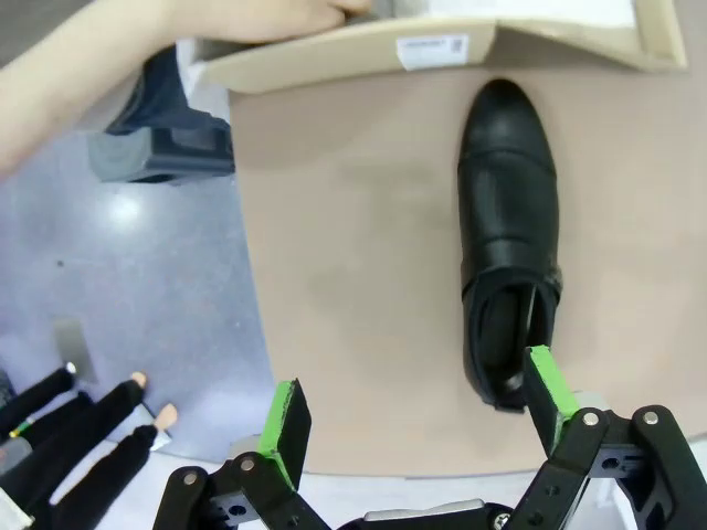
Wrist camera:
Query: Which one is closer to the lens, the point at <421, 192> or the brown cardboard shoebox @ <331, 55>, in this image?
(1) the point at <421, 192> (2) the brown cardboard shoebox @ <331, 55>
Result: (2)
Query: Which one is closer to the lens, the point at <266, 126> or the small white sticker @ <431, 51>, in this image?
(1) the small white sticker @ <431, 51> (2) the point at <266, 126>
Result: (1)
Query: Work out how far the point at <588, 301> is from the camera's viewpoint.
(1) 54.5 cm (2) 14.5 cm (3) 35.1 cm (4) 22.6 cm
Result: (3)
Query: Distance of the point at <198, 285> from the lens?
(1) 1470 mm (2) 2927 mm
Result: (1)
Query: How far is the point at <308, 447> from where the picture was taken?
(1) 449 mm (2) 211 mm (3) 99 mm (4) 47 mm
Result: (1)
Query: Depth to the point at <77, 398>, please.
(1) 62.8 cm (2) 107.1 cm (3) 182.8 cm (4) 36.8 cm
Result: (3)
